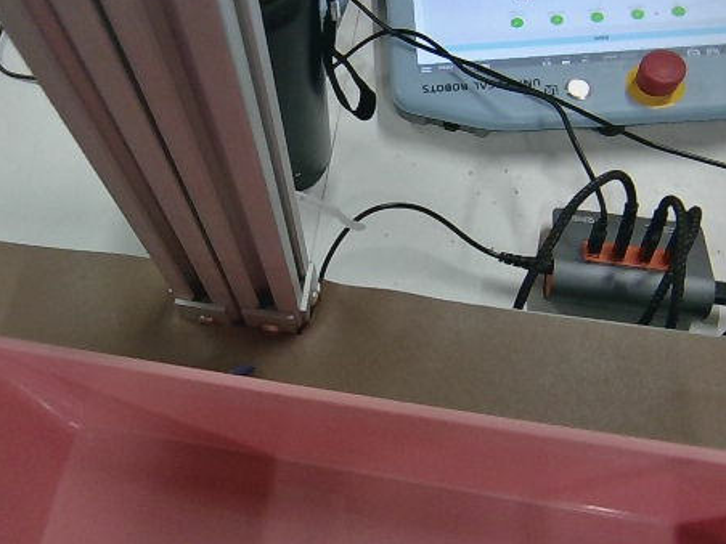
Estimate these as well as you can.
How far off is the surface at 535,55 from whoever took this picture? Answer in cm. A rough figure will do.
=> 54 centimeters
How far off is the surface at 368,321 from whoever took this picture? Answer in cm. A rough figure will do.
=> 37 centimeters
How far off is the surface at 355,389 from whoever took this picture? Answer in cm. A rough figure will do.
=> 36 centimeters
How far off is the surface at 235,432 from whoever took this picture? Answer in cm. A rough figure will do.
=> 32 centimeters
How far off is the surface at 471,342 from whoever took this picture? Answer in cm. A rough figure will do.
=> 37 centimeters
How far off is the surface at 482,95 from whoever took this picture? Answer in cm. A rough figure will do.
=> 52 centimeters
